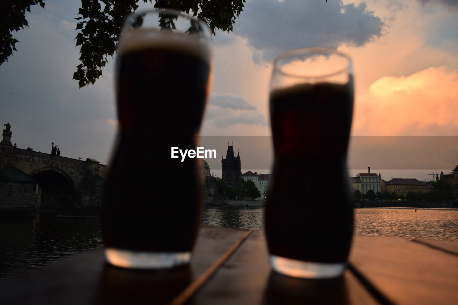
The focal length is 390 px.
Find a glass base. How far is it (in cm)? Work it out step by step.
Pixel: (145, 259)
Edges: (105, 257), (189, 259)
Size in the image = √((189 − 105)² + (259 − 257)²) = 84 px
True size ≈ 5.7 cm
Depth = focal length × true size / size in the image = 390 × 5.7 / 84 = 26.5 cm
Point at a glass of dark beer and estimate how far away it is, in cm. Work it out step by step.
Pixel: (149, 138)
Edges: (145, 267), (167, 9)
Size in the image = √((167 − 145)² + (267 − 9)²) = 259 px
True size ≈ 18.9 cm
Depth = focal length × true size / size in the image = 390 × 18.9 / 259 = 28.5 cm
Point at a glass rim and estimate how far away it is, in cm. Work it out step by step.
Pixel: (169, 12)
Edges: (127, 15), (207, 24)
Size in the image = √((207 − 127)² + (24 − 15)²) = 81 px
True size ≈ 6.2 cm
Depth = focal length × true size / size in the image = 390 × 6.2 / 81 = 29.9 cm
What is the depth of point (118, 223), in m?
0.274
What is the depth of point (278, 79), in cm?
30.9
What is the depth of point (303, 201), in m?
0.281
